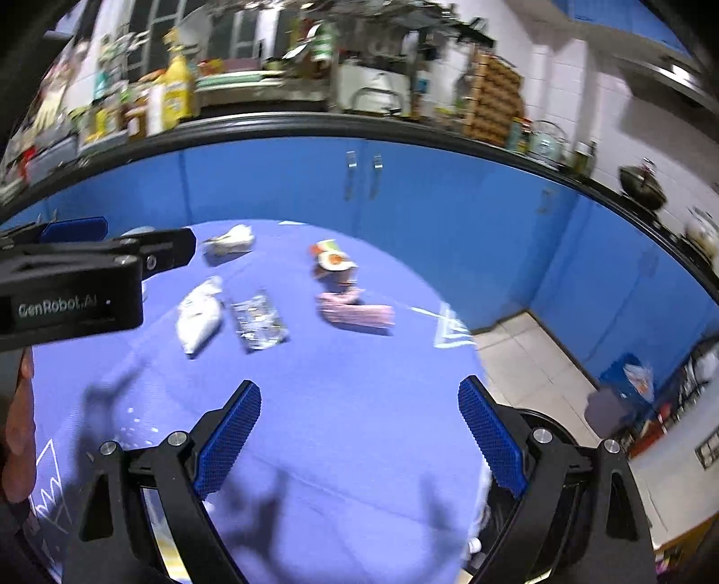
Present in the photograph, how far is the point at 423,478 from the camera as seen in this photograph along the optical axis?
0.535ft

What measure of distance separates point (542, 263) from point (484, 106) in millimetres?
768

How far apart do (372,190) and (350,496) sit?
58.2 centimetres

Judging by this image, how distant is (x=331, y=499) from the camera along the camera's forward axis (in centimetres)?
14.6

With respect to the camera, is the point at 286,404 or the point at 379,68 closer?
the point at 286,404

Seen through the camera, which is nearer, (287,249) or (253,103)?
(287,249)

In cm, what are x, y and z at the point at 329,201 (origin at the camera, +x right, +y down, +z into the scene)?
(-6.5, -22.4, 56.4)

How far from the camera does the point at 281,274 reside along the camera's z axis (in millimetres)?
333

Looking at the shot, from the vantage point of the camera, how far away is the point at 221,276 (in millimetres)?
316

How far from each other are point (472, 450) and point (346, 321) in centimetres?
16.6

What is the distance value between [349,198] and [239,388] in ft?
1.798

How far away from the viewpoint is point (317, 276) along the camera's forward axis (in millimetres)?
334

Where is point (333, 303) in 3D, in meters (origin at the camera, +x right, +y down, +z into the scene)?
(-0.025, -0.002, 0.265)

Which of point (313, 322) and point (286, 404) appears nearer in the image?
point (286, 404)

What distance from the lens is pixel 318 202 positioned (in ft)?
1.825

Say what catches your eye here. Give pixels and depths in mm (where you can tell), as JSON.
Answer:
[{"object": "blue bin", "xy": [629, 373]}, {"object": "tiled floor", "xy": [530, 360], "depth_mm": 1076}]

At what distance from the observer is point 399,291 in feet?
1.091

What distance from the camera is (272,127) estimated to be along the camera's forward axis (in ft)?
1.372
